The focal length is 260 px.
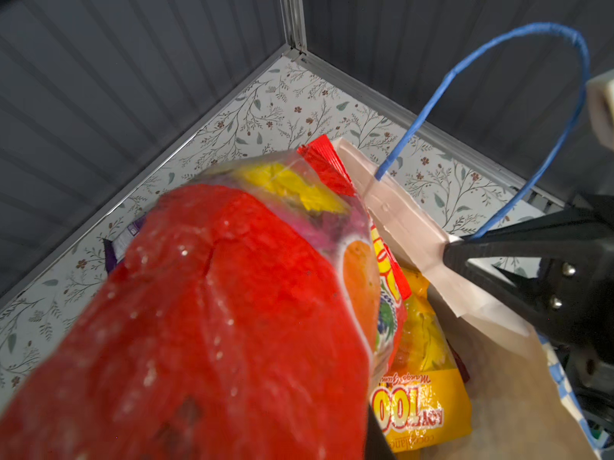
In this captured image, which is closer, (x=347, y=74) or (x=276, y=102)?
(x=276, y=102)

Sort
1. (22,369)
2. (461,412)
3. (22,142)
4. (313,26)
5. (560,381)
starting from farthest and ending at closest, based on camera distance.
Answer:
(313,26) > (22,369) > (22,142) > (461,412) > (560,381)

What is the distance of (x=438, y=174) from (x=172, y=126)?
570mm

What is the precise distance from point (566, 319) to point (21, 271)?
31.12 inches

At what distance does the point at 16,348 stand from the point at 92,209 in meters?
0.251

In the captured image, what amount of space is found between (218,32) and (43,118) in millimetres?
336

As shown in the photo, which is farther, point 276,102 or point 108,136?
point 276,102

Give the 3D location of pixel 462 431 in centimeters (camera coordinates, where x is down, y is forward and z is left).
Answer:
(17.0, 22.5, -14.0)

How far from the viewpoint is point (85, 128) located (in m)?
0.460

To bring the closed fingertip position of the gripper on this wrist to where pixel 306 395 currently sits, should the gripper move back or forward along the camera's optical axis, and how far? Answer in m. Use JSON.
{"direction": "back", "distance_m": 0.037}

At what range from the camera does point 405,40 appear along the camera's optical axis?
492 millimetres

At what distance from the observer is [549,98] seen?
391mm

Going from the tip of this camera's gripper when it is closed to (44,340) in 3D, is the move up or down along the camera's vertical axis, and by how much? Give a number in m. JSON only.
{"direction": "down", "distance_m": 0.124}

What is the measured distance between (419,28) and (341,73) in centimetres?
23.6

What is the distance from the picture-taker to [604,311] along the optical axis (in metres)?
0.130

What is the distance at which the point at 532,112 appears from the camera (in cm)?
42.0

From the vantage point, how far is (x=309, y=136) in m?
0.551

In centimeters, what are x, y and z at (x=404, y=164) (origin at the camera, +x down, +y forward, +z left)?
(-12.3, 50.7, -19.6)

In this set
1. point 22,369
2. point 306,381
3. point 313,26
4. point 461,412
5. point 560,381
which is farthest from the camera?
point 313,26

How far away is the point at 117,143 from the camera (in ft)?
1.694

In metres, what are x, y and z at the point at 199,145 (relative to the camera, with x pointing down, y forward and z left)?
(-0.171, 0.569, 0.230)

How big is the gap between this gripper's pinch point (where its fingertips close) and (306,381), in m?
0.040

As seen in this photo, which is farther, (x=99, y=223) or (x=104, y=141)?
(x=99, y=223)

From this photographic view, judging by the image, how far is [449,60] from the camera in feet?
1.506

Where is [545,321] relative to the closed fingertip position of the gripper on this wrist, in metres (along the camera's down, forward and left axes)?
(0.001, 0.055, -0.140)

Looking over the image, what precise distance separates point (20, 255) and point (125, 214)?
186 mm

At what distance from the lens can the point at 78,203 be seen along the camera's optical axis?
0.526m
